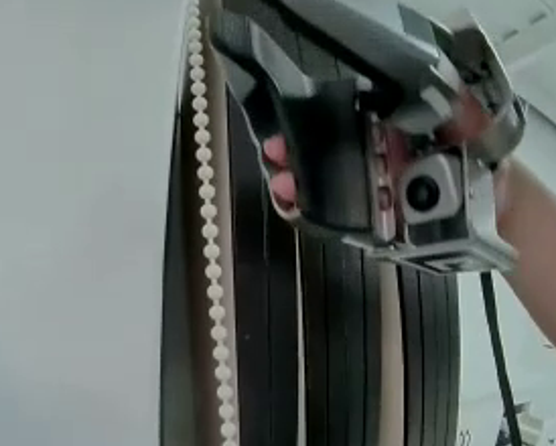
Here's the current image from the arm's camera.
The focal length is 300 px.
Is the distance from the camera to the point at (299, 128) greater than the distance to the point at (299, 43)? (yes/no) No.
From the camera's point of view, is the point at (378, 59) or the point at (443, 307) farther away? The point at (443, 307).
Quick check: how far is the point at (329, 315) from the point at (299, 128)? 296 millimetres.
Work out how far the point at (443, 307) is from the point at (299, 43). 471 millimetres.
